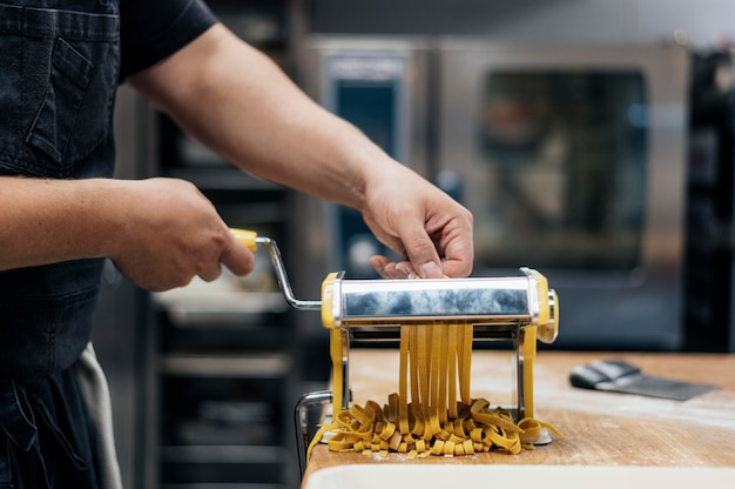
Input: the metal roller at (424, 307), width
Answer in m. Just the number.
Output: 0.21
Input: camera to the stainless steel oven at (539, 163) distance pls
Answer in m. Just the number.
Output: 2.64
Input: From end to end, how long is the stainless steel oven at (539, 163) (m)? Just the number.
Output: 0.85
